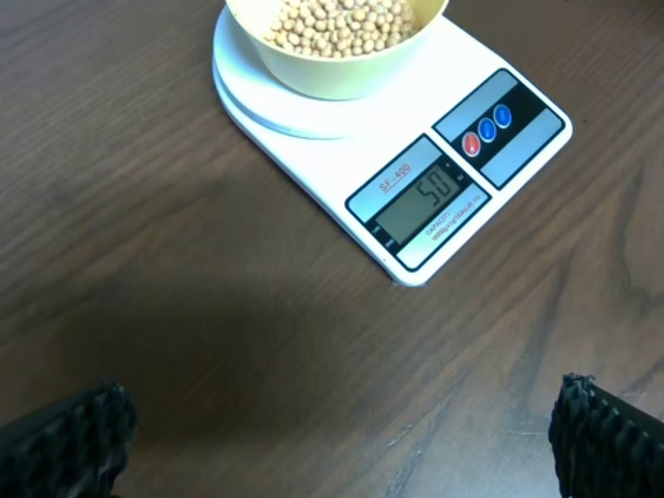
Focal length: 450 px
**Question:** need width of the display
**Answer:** Approximately 0.020 m

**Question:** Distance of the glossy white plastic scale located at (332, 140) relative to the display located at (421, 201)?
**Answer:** Approximately 0.062 m

